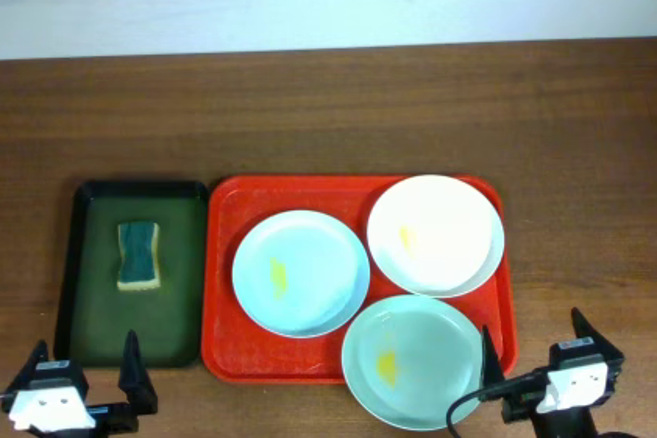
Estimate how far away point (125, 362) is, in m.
0.72
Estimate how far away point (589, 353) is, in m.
0.76
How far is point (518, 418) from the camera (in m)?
0.74
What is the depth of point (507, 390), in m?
0.71
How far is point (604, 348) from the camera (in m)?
0.71
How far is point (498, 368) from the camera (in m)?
0.72
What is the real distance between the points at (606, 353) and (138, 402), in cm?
47.4
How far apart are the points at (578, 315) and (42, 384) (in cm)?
57.5
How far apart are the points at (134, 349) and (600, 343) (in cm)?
48.1
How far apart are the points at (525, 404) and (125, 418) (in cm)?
39.5
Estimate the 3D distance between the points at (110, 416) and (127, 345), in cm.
8.0
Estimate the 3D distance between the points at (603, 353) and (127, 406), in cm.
48.7
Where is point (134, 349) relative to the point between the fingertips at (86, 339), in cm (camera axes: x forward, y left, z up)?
-1.0, -5.4, -1.1
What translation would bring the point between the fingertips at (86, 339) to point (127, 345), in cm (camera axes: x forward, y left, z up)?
-2.7, -5.0, -0.4
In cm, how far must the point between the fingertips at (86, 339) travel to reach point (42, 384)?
6.7
